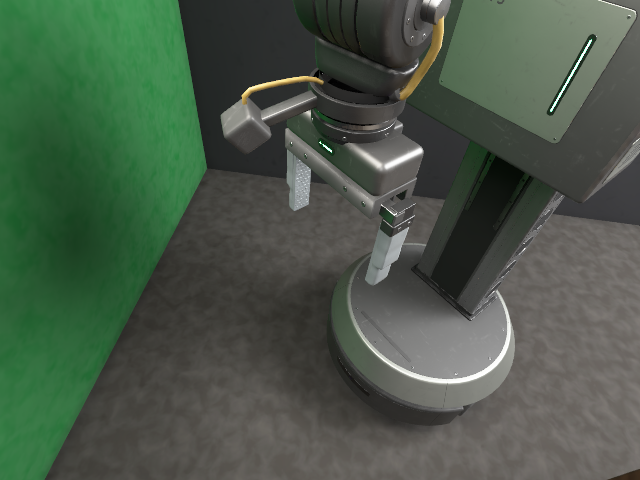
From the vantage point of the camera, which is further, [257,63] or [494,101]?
[257,63]

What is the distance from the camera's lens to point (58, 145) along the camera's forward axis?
33.95 inches

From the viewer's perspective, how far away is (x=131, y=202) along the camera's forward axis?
3.965 ft

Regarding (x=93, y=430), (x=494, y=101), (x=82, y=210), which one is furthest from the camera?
(x=93, y=430)

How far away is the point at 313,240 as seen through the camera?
159.9 cm

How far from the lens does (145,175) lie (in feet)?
4.181

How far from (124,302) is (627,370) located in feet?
5.619

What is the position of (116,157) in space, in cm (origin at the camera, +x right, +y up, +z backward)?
(-58.5, 23.7, -109.4)

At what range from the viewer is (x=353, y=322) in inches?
41.66

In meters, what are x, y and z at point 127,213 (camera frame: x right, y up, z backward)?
(-0.604, 0.083, -1.194)

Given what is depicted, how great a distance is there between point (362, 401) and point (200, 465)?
1.591 ft

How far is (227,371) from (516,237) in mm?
909

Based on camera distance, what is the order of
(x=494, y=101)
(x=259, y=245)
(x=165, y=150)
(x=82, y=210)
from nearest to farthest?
(x=494, y=101), (x=82, y=210), (x=165, y=150), (x=259, y=245)

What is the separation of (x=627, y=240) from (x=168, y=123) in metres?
2.045

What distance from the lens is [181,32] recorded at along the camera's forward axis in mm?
1397

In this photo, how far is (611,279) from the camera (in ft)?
5.183

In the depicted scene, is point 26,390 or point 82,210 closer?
point 26,390

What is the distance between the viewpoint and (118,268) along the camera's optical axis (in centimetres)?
118.5

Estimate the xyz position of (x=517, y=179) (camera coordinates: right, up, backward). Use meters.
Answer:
(0.417, 0.128, -0.804)

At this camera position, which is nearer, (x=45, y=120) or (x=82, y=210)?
(x=45, y=120)

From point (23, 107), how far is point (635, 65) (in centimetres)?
100.1

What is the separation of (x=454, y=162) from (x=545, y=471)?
46.15 inches

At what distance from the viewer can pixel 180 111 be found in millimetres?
1479
